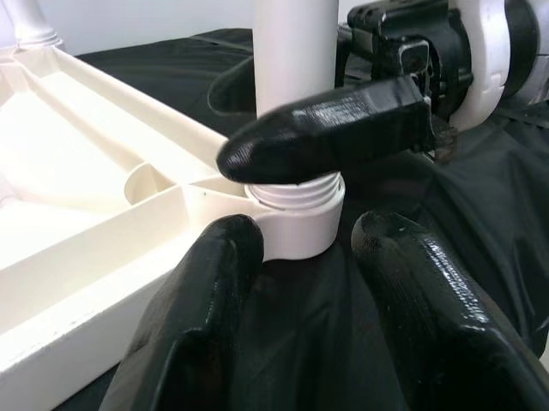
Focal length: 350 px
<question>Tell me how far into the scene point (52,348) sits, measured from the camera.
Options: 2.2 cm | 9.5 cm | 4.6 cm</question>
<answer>9.5 cm</answer>
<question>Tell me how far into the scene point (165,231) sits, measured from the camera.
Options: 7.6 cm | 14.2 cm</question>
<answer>14.2 cm</answer>
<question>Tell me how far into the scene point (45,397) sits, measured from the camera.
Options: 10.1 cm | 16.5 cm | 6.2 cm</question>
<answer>10.1 cm</answer>
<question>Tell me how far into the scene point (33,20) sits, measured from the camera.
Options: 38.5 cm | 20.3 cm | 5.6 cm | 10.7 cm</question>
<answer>38.5 cm</answer>
